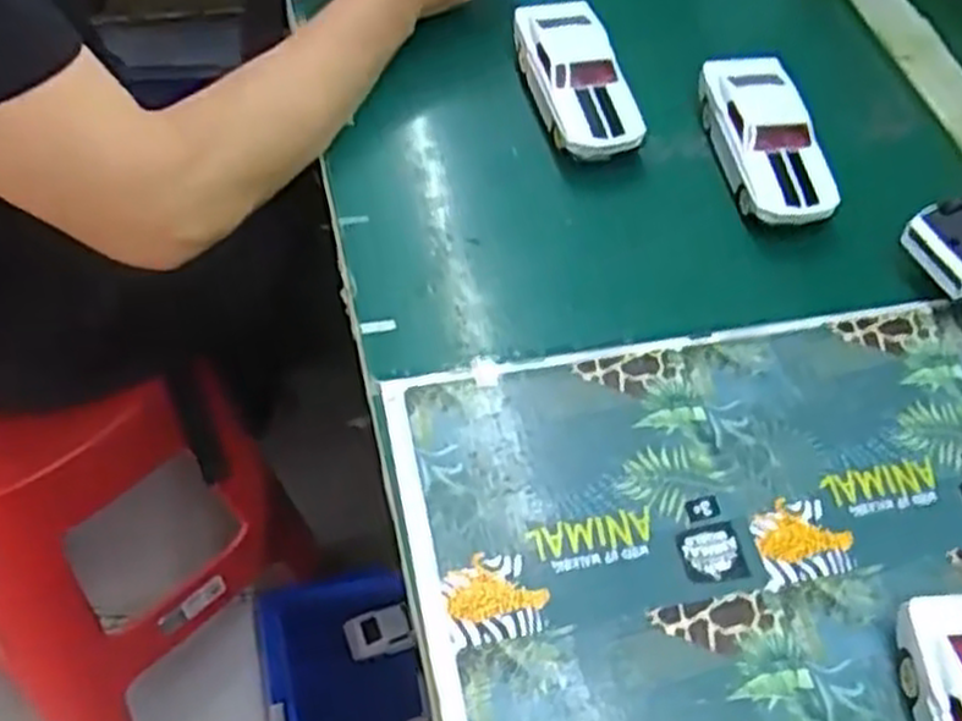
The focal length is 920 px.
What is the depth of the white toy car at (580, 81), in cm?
57.1
